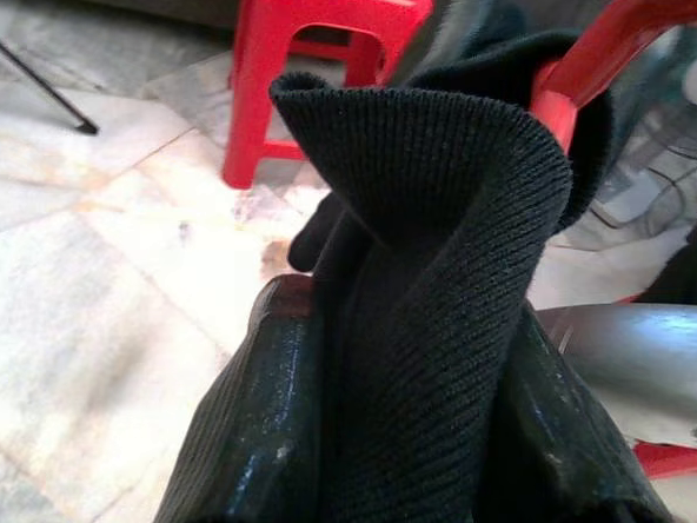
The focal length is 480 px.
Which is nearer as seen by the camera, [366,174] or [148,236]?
[366,174]

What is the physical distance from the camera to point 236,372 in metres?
0.064

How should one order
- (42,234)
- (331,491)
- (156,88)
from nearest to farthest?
(331,491) → (42,234) → (156,88)

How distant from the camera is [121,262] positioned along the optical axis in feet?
2.819

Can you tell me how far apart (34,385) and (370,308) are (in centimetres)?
83.6

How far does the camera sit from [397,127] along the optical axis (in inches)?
2.55

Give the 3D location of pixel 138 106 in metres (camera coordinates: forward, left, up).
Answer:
(1.032, 0.455, 0.335)

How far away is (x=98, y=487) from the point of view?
0.688 meters

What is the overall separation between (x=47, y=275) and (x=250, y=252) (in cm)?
34.9

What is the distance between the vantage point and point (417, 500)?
0.054 metres

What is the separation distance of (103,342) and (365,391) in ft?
2.747

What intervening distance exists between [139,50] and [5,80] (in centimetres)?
28.0

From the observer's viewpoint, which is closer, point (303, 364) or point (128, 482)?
point (303, 364)

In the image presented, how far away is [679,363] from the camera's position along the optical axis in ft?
0.983

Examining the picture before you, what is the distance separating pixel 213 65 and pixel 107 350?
0.720 m

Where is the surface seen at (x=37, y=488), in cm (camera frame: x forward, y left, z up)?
(67.0, 44.2, -32.2)

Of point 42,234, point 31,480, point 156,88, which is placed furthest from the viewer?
point 156,88

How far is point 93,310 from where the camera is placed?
2.641 feet

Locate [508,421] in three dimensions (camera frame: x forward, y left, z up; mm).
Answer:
(56, -19, -19)

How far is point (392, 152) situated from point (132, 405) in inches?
31.69

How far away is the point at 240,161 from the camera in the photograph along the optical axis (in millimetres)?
947

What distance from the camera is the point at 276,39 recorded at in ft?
2.513
